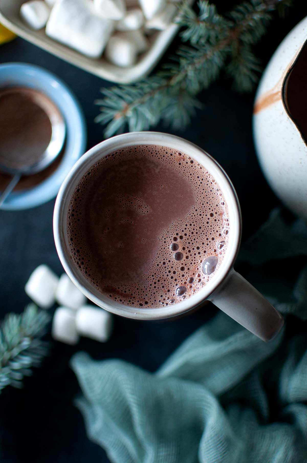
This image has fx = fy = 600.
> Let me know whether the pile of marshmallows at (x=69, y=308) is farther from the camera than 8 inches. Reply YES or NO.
YES
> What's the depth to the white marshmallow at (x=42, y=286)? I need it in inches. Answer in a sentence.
Its depth is about 12.6 inches.
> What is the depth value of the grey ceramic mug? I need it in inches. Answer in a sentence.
It's 9.2 inches away.
